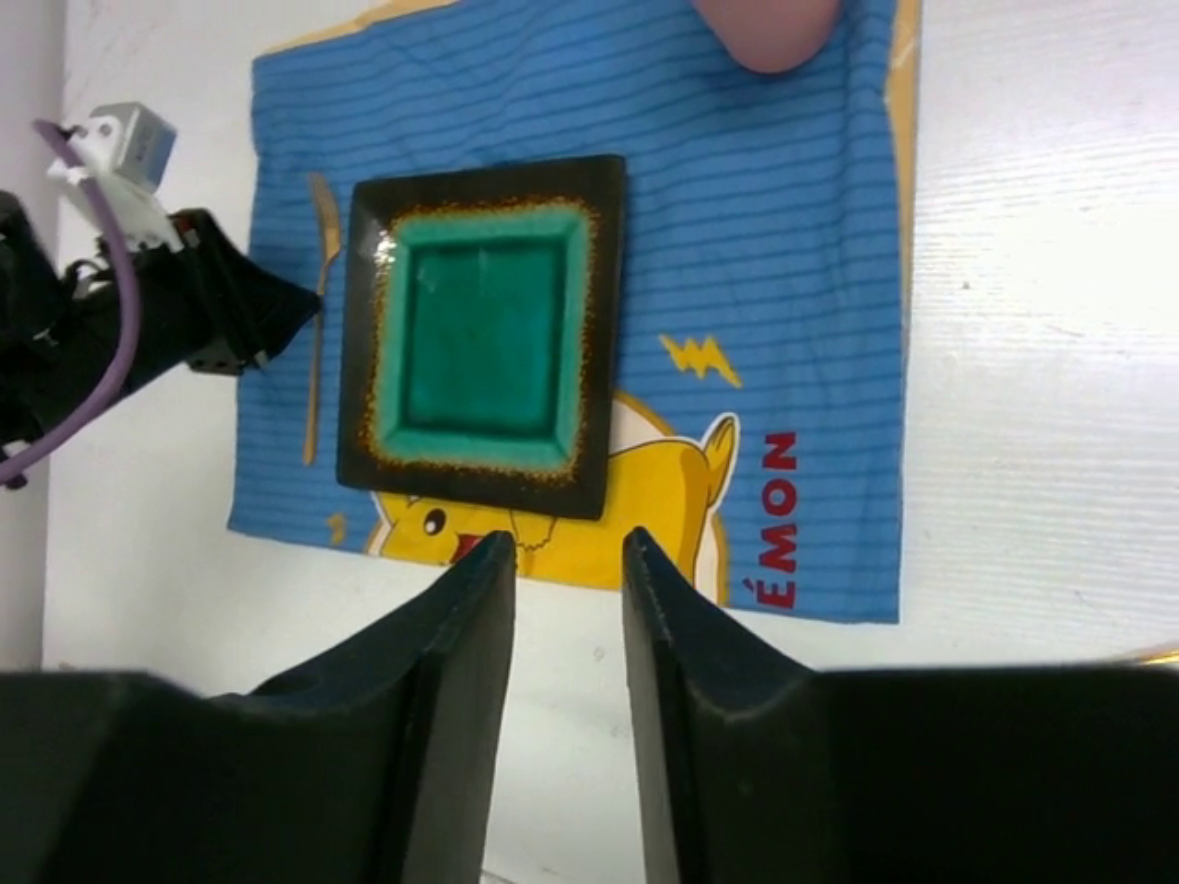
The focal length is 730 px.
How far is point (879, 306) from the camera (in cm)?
35.2
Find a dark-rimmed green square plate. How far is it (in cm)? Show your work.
Pixel: (610, 332)
Edges: (470, 502), (489, 168)
Apparent span = sqrt((489 - 470)^2 + (502 - 168)^2) = 335 px
Real span: about 20.5 cm
Distance from the camera = focal length * real span / apparent span = 730 * 20.5 / 335 = 44.7 cm
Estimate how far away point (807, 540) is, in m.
0.37
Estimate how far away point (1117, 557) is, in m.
0.31
